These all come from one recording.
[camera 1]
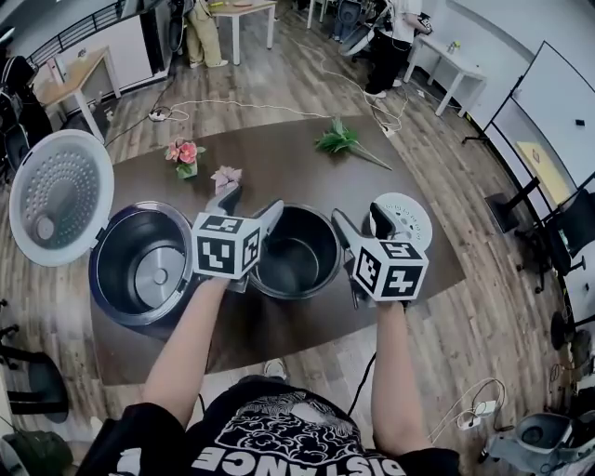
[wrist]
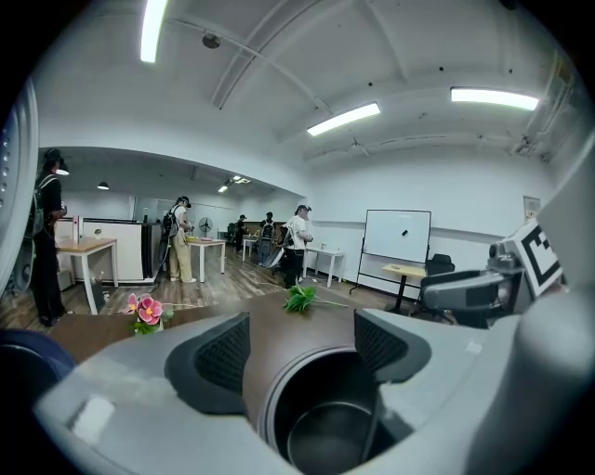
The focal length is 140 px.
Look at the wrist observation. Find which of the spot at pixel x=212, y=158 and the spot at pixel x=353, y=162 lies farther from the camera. spot at pixel x=353, y=162
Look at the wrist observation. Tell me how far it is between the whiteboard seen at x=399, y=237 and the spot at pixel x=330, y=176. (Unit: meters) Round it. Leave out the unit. 2.2
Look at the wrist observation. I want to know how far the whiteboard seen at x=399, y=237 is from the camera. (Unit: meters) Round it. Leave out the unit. 2.2
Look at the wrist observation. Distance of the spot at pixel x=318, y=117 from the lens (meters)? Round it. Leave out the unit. 2.1
